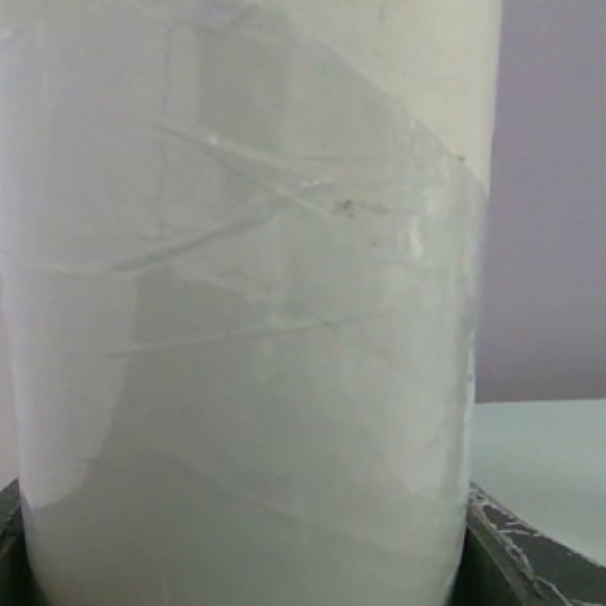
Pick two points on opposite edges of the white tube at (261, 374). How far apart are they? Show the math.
True size ~ 5.3 cm
Edges: (14, 374), (471, 374)
Size in pixels = 471 - 14 = 457 px
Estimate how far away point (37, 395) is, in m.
0.09
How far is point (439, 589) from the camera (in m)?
0.10
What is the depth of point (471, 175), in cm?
9.0
